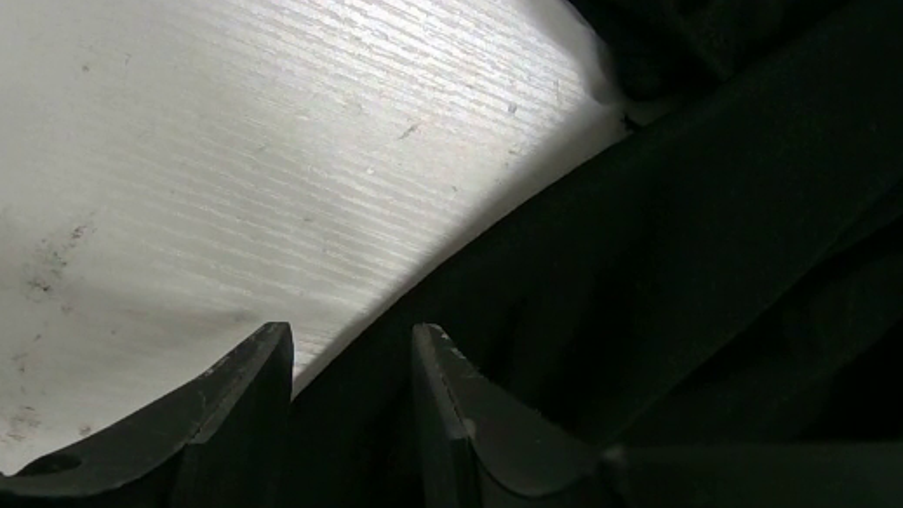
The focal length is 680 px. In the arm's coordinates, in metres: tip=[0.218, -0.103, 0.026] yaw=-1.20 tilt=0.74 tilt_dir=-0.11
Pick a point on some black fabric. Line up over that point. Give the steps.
Black fabric: pixel (724, 280)
Going straight down, the gripper lands at: (320, 314)
Error right in the image ≈ 0.105 m
Error up in the image ≈ 0.004 m
Image right, in the arm's axes = (cos(yaw), sin(yaw)) = (cos(-1.20), sin(-1.20)) = (0.362, -0.932)
Image up, in the arm's axes = (-sin(yaw), cos(yaw)) = (0.932, 0.362)
Move = error right × image right + error up × image up = 0.105 × (0.362, -0.932) + 0.004 × (0.932, 0.362) = (0.042, -0.096) m
Target = tip + move = (0.218, -0.103) + (0.042, -0.096) = (0.260, -0.199) m
Distance to move = √(0.042² + (-0.096)²) = 0.105 m
Lined up already (within 0.02 m)? 0.105 ≥ 0.02, so no
